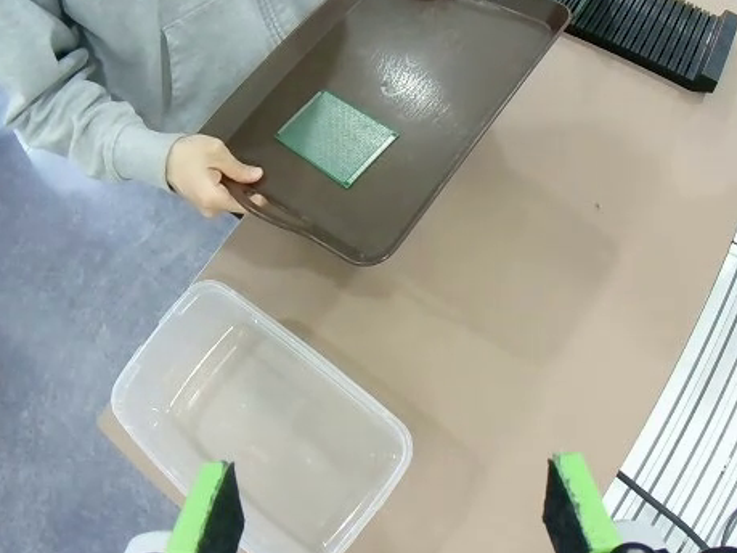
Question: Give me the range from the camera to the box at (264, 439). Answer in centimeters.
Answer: 69.1

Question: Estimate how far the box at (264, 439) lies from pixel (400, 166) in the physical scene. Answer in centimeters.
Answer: 36.9

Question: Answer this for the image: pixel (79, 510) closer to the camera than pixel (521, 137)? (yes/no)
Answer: No

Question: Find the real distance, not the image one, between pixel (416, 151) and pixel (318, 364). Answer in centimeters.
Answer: 24.4

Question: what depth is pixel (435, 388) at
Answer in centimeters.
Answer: 67.7

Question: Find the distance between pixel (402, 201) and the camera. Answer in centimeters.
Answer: 56.6

